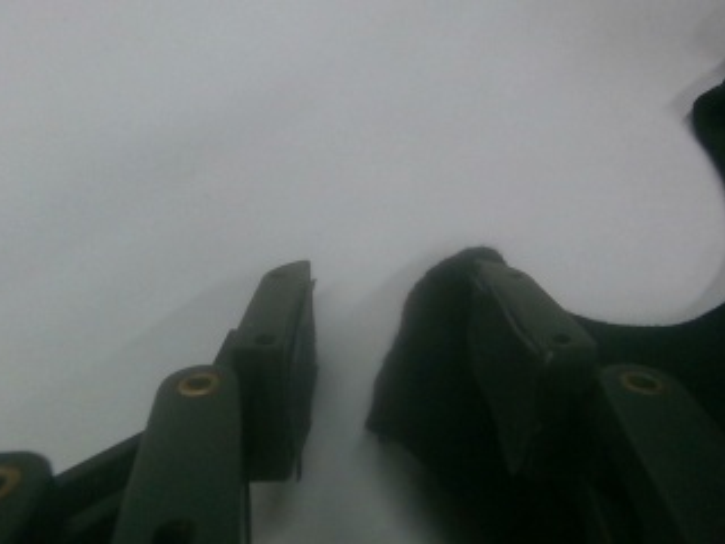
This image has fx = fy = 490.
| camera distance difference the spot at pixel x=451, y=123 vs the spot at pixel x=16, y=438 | 6 centimetres |
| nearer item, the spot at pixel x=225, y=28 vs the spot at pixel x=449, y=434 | The spot at pixel x=449, y=434 |
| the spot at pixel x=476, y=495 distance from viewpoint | 9 centimetres |
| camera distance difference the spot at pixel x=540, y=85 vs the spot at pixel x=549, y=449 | 9 centimetres |
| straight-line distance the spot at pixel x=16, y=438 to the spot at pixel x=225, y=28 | 13 centimetres |
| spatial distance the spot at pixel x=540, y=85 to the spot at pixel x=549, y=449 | 13 centimetres |
